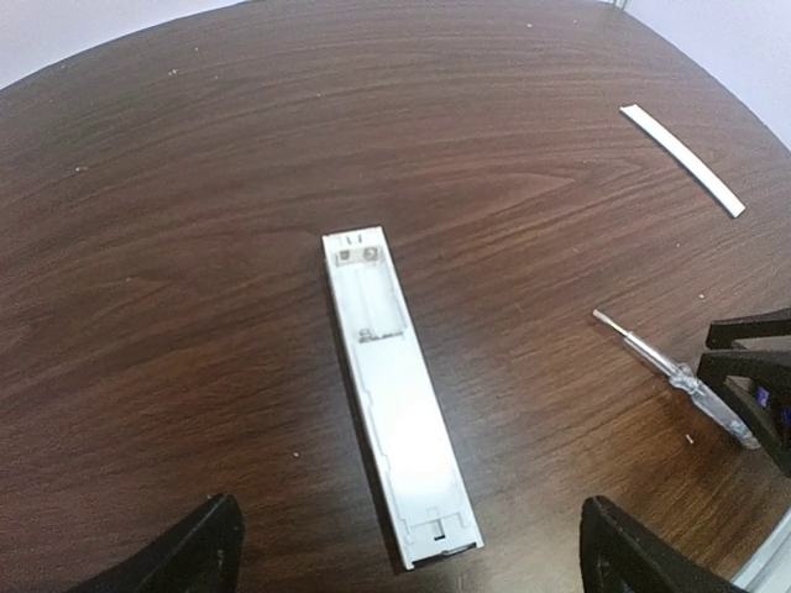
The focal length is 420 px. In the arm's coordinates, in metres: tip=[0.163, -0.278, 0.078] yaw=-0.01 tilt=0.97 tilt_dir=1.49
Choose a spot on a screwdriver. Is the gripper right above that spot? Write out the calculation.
Screwdriver: at (680, 376)
Going straight down, the gripper lands at: (395, 527)
Offset right in the image ≈ 0.161 m
Offset up in the image ≈ 0.068 m
Image right, in the arm's axes = (cos(yaw), sin(yaw)) = (cos(-0.01), sin(-0.01)) = (1.000, -0.010)
Image up, in the arm's axes = (-sin(yaw), cos(yaw)) = (0.010, 1.000)
Move = offset right × image right + offset up × image up = 0.161 × (1.000, -0.010) + 0.068 × (0.010, 1.000) = (0.162, 0.066) m
New position = tip + move = (0.163, -0.278) + (0.162, 0.066) = (0.325, -0.212) m
Length of the move = √(0.162² + 0.066²) = 0.175 m
Lined up (within 0.02 m)? 0.175 ≥ 0.02, so no
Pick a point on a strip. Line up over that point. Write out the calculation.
Strip: at (633, 111)
Going straight down, the gripper lands at: (395, 527)
Offset right in the image ≈ 0.228 m
Offset up in the image ≈ 0.338 m
Image right, in the arm's axes = (cos(yaw), sin(yaw)) = (cos(-0.01), sin(-0.01)) = (1.000, -0.010)
Image up, in the arm's axes = (-sin(yaw), cos(yaw)) = (0.010, 1.000)
Move = offset right × image right + offset up × image up = 0.228 × (1.000, -0.010) + 0.338 × (0.010, 1.000) = (0.231, 0.336) m
New position = tip + move = (0.163, -0.278) + (0.231, 0.336) = (0.394, 0.058) m
Length of the move = √(0.231² + 0.336²) = 0.408 m
Already lined up (within 0.02 m)? 0.408 ≥ 0.02, so no
